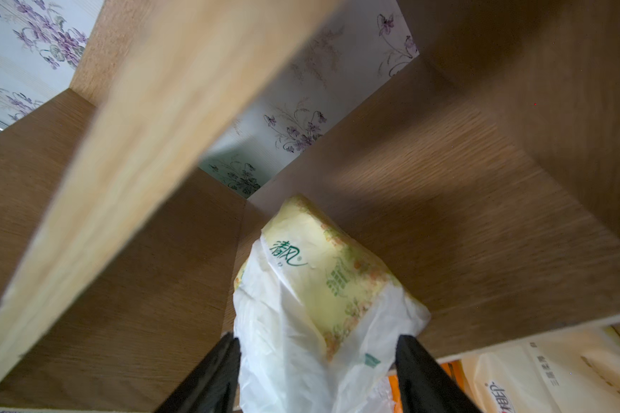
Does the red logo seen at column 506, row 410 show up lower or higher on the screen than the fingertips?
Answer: Lower
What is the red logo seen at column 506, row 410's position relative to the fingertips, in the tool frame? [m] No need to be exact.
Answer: Right: 0.14 m, down: 0.11 m, forward: 0.03 m
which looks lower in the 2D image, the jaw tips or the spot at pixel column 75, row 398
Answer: The spot at pixel column 75, row 398
